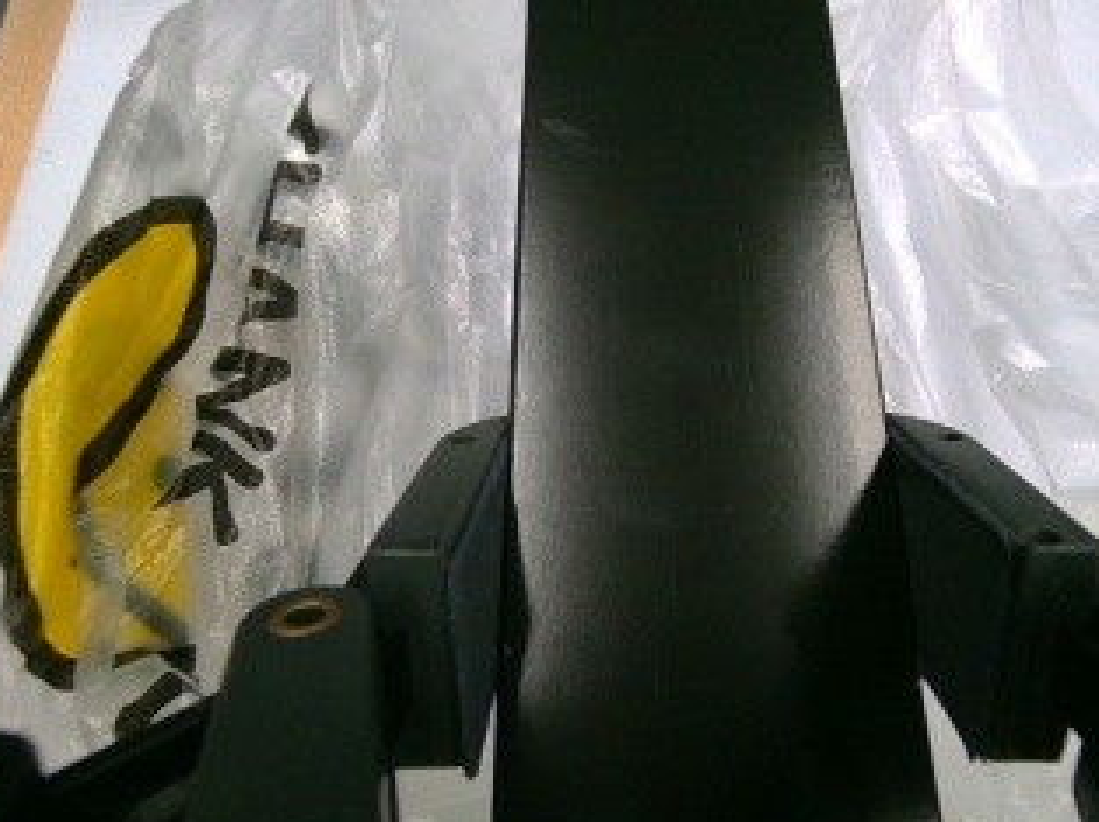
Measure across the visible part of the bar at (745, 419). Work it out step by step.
True size ≈ 4.3 cm
Endpoints: (516, 419), (880, 419)
Size in pixels = 880 - 516 = 364 px
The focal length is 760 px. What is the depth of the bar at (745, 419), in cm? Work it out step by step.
Depth = focal length · true size / size in pixels = 760 · 4.3 / 364 = 9.0 cm
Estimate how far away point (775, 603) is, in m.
0.081
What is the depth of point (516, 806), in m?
0.075
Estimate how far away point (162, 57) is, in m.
0.179
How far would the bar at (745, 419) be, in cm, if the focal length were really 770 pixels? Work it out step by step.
Depth = focal length · true size / size in pixels = 770 · 4.3 / 364 = 9.1 cm
